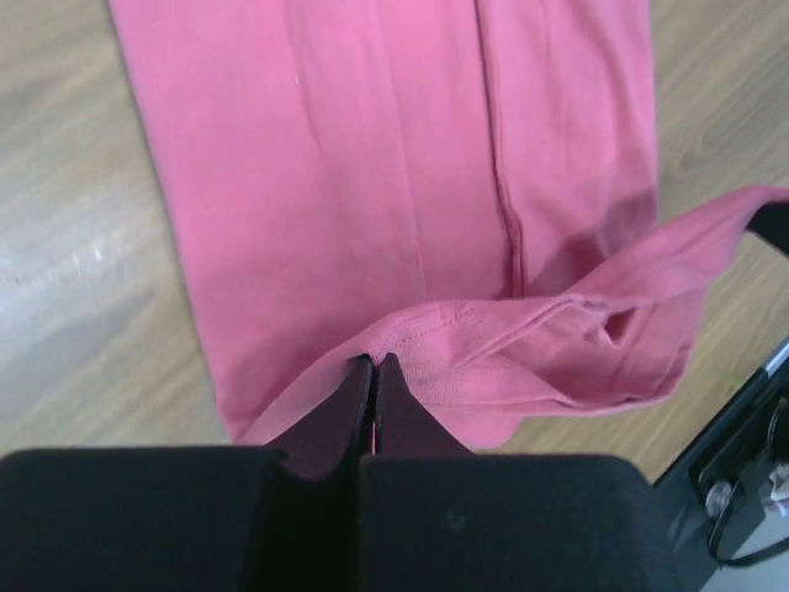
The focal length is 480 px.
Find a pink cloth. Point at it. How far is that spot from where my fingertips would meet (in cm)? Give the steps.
Where the fingertips would meet: pixel (376, 363), depth ≈ 14.9 cm
Pink cloth: pixel (417, 179), depth ≈ 23.6 cm
Ahead = object depth - fingertip depth = 23.6 - 14.9 = 8.7 cm
Right of the fingertips ≈ 1.6 cm
Down from the fingertips ≈ -7.9 cm
Distance = √(ahead² + right² + down²) = √(8.7² + 1.6² + (-7.9)²) = 11.9 cm
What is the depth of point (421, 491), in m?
0.032
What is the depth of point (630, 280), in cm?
22.5
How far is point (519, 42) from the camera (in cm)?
24.6
